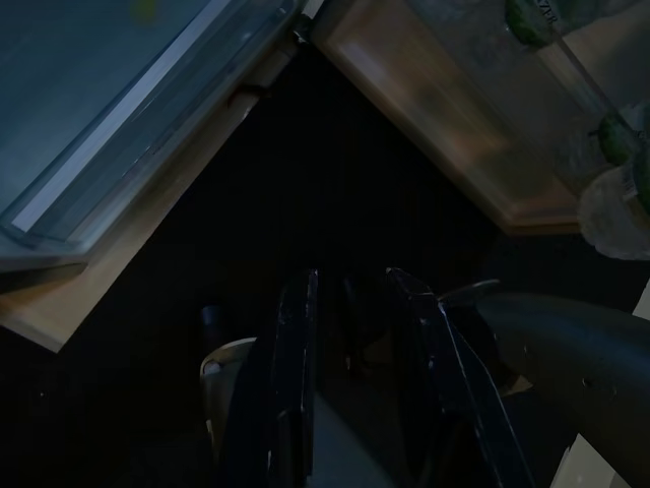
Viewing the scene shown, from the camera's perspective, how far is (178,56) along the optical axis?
31.8 centimetres

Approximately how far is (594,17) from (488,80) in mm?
118

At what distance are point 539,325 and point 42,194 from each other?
1.229 ft

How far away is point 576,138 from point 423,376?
17.85 inches

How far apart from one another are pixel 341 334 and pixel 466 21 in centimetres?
47.8

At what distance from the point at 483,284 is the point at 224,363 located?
235 mm

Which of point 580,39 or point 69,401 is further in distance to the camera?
point 69,401

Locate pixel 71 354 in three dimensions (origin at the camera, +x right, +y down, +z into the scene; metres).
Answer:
(-0.352, 0.152, 0.565)

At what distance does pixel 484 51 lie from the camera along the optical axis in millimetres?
408

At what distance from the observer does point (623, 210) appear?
0.256m

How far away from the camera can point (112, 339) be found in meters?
0.584

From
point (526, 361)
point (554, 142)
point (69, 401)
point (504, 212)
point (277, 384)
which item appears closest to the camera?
point (277, 384)

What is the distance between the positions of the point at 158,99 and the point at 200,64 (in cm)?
6.5

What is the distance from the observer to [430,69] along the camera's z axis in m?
0.564

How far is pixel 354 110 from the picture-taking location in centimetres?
69.4

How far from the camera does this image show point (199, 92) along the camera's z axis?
0.475m

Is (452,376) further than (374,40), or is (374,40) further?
(374,40)

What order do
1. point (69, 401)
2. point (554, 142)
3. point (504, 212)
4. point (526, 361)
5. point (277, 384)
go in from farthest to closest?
point (504, 212) → point (69, 401) → point (554, 142) → point (526, 361) → point (277, 384)

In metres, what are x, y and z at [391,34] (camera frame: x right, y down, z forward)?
(0.084, -0.278, 0.547)

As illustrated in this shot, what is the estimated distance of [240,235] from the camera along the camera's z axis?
2.118 feet

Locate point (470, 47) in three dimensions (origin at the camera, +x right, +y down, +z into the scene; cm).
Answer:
(14.3, -19.6, 41.3)

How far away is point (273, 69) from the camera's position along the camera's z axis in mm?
658

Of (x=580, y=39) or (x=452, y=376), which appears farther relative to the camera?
(x=580, y=39)
